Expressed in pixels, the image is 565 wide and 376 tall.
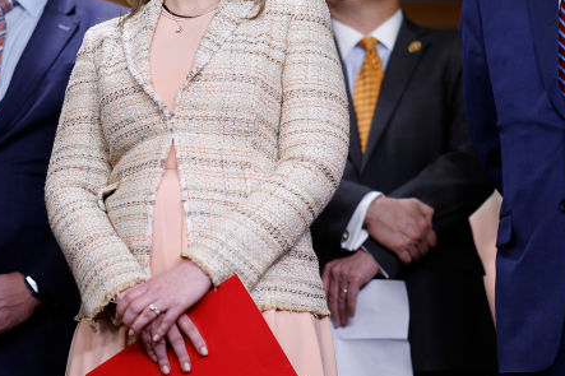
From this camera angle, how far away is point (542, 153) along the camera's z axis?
2.34 meters

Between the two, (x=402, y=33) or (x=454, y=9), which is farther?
(x=454, y=9)

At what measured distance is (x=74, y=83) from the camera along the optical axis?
2329 millimetres

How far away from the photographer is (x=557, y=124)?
2.32m

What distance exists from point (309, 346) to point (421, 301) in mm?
941

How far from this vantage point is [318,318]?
2.12m

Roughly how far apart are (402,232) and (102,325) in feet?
3.28

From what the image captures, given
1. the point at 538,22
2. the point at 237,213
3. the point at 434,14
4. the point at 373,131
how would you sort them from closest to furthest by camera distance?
the point at 237,213
the point at 538,22
the point at 373,131
the point at 434,14

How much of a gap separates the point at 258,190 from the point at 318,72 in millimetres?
270

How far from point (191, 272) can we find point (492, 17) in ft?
3.07

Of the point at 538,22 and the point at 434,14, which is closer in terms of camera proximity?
the point at 538,22

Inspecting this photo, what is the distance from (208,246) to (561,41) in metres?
0.87

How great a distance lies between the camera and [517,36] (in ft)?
7.99

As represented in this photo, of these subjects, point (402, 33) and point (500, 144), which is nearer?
point (500, 144)

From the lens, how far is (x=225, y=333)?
6.49 ft

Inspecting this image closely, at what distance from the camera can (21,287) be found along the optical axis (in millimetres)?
2593

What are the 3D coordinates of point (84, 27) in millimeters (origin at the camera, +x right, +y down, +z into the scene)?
(-485, -394, 2916)

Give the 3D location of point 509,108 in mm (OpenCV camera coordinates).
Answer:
(447, -157, 2418)

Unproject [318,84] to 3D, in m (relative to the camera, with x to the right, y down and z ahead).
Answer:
(0.06, -0.19, 2.17)

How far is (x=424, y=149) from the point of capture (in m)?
3.07

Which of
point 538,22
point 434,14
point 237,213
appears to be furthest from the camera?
point 434,14

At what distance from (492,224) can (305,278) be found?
155 centimetres

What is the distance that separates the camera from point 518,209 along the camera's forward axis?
2.37 m
